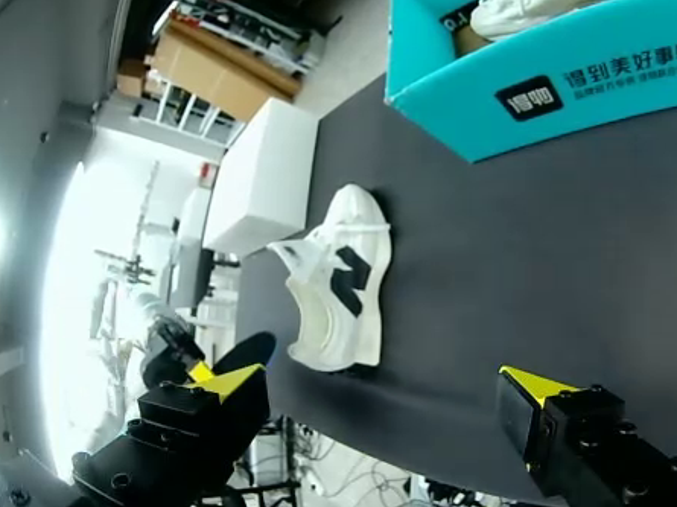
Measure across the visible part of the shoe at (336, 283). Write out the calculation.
Real size ≈ 20.9 cm
Edge pixels: (325, 220), (352, 364)
Size in the image = √((352 - 325)² + (364 - 220)²) = 147 px
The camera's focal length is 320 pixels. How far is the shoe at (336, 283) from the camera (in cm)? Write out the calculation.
Distance = focal length · real size / size in the image = 320 · 20.9 / 147 = 45.5 cm
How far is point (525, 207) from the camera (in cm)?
33.6
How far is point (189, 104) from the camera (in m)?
3.50
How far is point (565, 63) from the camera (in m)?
0.21
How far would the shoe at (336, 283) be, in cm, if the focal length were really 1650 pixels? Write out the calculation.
Distance = focal length · real size / size in the image = 1650 · 20.9 / 147 = 234.6 cm
